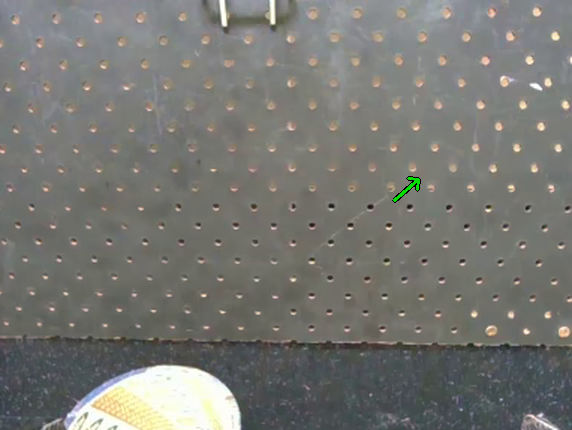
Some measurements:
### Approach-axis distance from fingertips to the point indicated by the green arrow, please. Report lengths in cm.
23.5

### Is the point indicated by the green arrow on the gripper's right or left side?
right

